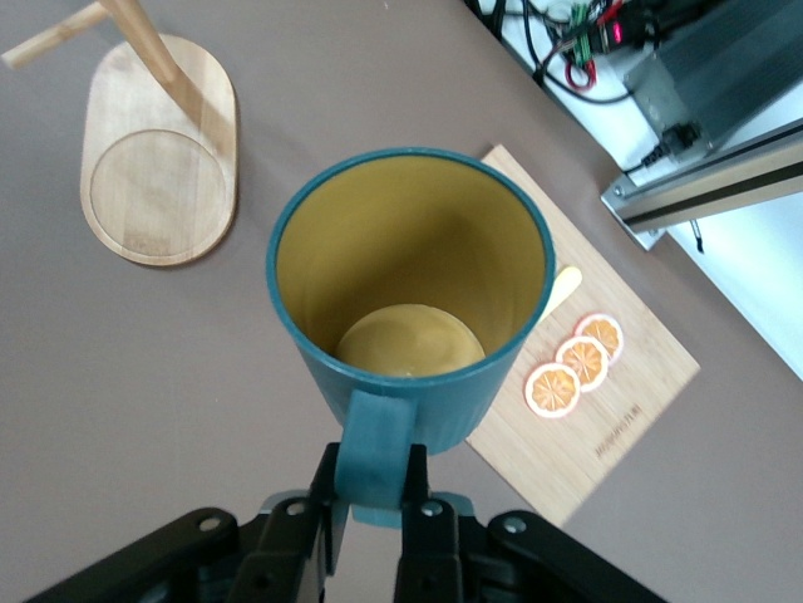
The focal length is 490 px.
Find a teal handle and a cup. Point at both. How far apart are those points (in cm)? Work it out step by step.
Teal handle: at (380, 421), depth ≈ 12.5 cm
Cup: at (403, 233), depth ≈ 18.5 cm
Gap across the image ≈ 5.8 cm
Depth gap = 18.5 - 12.5 = 6.0 cm
Distance = sqrt(gap across the image^2 + depth gap^2) = sqrt(5.8^2 + 6.0^2) = 8.3 cm
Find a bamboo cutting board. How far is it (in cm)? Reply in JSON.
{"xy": [553, 459], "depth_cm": 50.4}
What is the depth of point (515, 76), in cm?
52.2
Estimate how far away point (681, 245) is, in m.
0.546
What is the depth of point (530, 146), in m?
0.522
